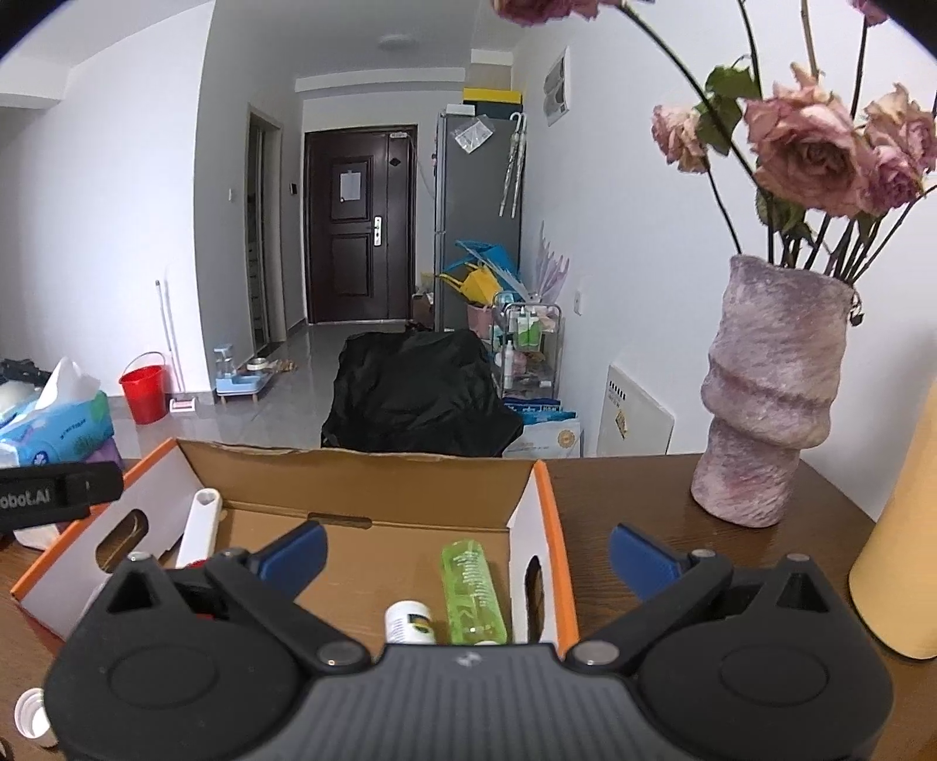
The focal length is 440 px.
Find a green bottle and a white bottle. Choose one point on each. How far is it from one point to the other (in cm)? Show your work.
Green bottle: at (476, 622), depth ≈ 23.9 cm
White bottle: at (509, 347), depth ≈ 187.7 cm
Gap in the image plane ≈ 47.6 cm
Depth gap = 187.7 − 23.9 = 163.8 cm
Total distance = √(gap in the image plane² + depth gap²) = √(47.6² + 163.8²) = 170.6 cm
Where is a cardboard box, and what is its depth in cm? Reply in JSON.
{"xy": [388, 513], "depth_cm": 35.7}
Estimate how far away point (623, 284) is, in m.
1.253
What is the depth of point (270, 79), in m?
2.598
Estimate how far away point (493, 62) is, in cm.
261.7
